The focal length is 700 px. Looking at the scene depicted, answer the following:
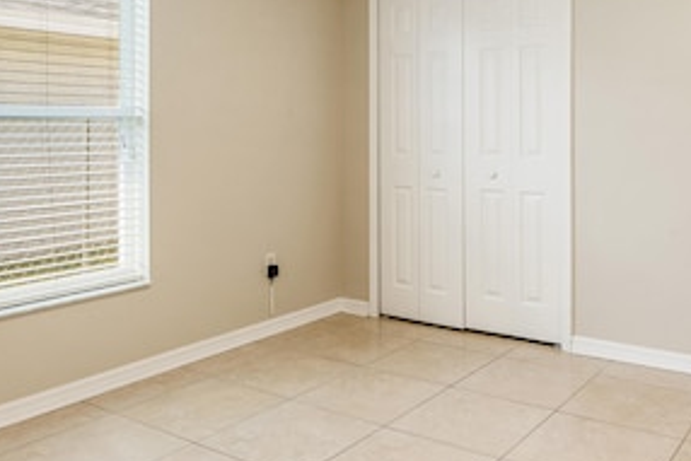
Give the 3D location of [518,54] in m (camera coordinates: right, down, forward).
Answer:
(0.98, -1.00, 3.78)

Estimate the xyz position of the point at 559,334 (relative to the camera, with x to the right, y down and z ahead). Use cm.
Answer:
(118, 55, 387)

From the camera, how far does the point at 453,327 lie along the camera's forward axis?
14.2 feet

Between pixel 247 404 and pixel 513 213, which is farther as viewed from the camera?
pixel 513 213

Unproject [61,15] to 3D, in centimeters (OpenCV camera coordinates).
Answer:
(-127, -98, 318)

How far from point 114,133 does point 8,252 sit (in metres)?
0.70

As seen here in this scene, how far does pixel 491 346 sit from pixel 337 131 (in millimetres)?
1687

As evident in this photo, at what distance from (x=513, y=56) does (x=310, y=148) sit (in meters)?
1.40

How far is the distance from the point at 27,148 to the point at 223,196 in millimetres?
1054

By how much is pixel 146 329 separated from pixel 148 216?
0.55 meters

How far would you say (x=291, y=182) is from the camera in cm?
433

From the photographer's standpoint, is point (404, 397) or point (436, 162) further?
point (436, 162)

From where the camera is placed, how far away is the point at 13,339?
3.15 metres

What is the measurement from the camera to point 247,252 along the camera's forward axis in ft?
13.5

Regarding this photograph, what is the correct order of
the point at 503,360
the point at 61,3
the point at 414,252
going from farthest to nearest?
the point at 414,252 > the point at 503,360 > the point at 61,3

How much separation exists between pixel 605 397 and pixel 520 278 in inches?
36.2

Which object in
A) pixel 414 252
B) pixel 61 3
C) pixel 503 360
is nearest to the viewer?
pixel 61 3

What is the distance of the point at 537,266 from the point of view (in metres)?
3.90

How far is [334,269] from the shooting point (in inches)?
187

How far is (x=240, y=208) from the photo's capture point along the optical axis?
13.2 ft

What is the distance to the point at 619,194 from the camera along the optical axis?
353 cm

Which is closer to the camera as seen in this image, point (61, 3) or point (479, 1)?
point (61, 3)

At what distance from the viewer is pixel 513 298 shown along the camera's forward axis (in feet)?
13.2
